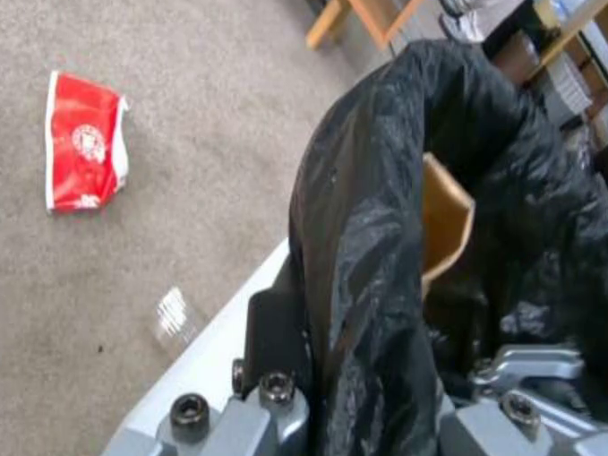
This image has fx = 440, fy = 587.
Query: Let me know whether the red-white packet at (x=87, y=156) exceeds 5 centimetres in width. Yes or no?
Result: yes
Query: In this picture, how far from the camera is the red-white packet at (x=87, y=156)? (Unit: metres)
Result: 0.551
